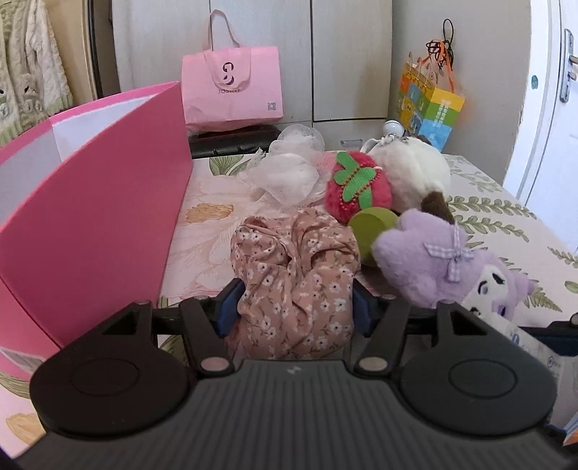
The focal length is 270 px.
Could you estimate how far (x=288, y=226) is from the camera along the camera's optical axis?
153 millimetres

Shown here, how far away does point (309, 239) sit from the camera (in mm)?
143

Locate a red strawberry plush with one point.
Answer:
(358, 188)

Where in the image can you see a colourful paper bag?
(430, 105)

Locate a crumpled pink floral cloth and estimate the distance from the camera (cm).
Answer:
(293, 275), 12.9 cm

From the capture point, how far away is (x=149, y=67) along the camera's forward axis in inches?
28.08

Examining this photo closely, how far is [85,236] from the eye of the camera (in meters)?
0.083

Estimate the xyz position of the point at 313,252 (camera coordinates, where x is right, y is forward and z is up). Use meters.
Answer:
(0.011, 0.136, -0.015)

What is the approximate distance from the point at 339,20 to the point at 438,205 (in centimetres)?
94.1

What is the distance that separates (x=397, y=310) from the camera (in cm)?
9.0

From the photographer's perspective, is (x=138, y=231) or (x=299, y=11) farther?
(x=299, y=11)

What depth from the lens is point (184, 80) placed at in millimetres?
706

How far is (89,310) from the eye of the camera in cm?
7.8

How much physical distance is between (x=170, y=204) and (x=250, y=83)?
673 mm

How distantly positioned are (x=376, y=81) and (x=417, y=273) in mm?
1056

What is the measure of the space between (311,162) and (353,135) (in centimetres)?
92.6

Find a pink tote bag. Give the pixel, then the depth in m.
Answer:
[231, 83], 0.735 m

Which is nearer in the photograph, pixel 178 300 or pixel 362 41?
pixel 178 300

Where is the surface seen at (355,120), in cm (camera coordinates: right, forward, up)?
(26.1, 103.8, 42.3)

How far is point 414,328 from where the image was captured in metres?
0.089

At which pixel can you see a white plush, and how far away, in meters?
(419,170), 0.191 meters

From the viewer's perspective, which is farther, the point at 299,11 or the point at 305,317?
the point at 299,11

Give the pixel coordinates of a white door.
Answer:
(553,145)
